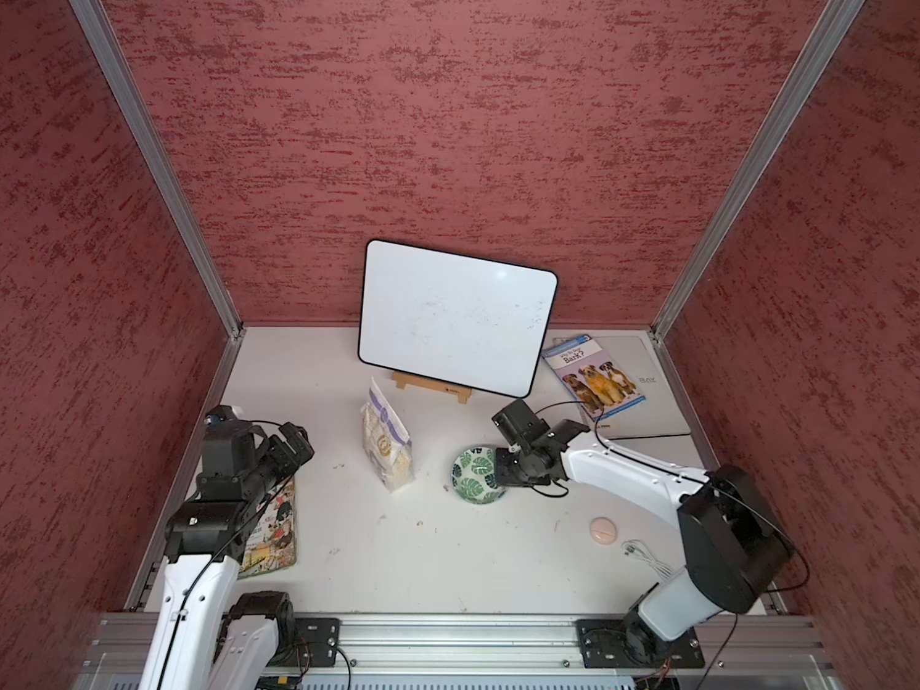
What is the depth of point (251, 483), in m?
0.59
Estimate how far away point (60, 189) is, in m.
0.68
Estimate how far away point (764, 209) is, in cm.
90.1
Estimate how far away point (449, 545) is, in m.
0.86
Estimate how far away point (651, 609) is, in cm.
62.8
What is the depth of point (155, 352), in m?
0.92
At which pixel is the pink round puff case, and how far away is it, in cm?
(604, 530), 87.1 cm
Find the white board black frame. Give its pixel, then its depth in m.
(481, 324), 0.983 m
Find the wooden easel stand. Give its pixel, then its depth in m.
(462, 393), 1.042 m
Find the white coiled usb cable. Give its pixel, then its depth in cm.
(631, 547), 84.9 cm
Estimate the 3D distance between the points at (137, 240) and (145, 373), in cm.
25.7
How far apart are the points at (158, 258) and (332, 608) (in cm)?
77.5
